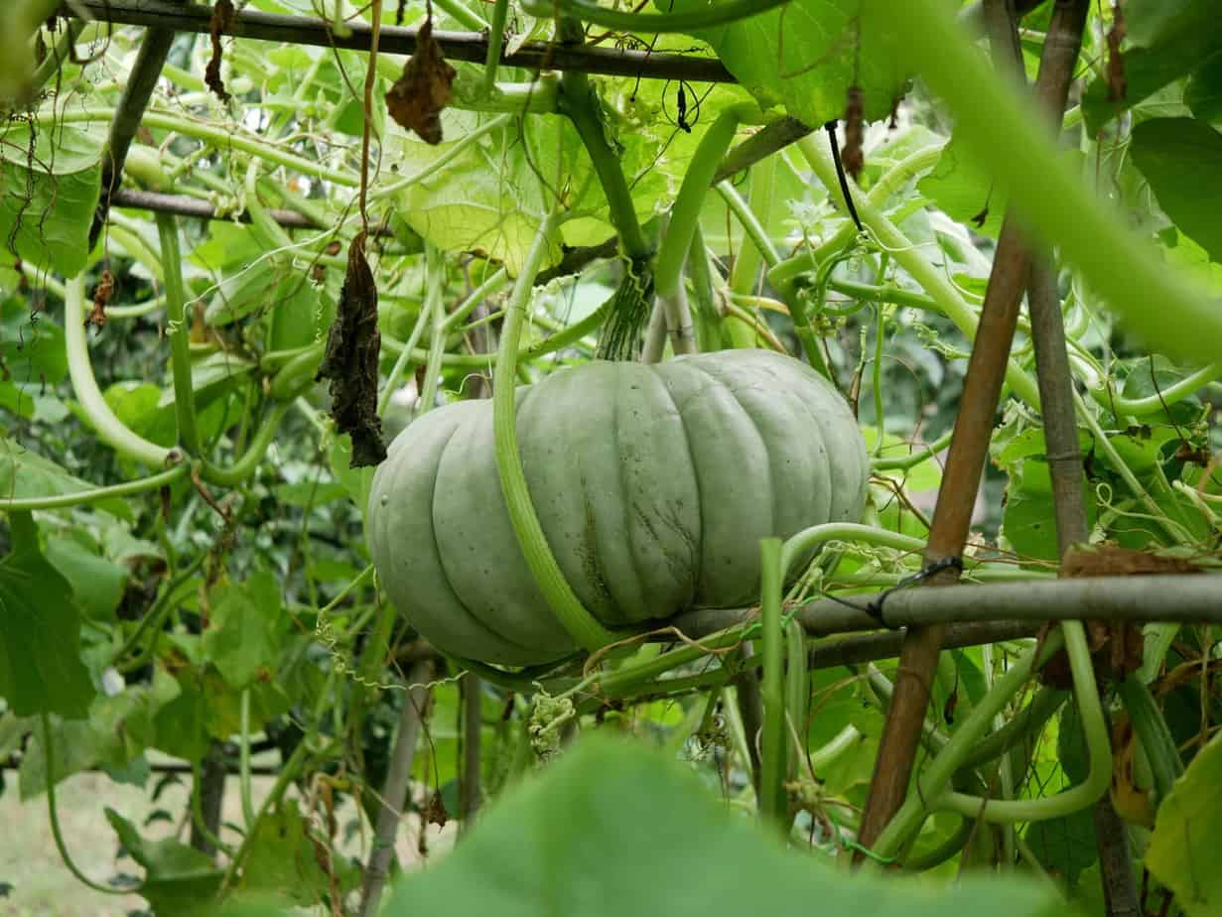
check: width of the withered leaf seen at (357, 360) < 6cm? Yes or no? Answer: Yes.
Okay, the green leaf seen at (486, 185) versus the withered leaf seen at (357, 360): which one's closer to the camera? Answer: withered leaf
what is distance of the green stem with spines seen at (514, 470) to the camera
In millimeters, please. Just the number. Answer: 1215
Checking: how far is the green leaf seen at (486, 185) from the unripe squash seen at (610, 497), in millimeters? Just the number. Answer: 411
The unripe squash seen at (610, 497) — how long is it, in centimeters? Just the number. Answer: 32
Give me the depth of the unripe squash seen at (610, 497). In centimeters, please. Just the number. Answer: 125
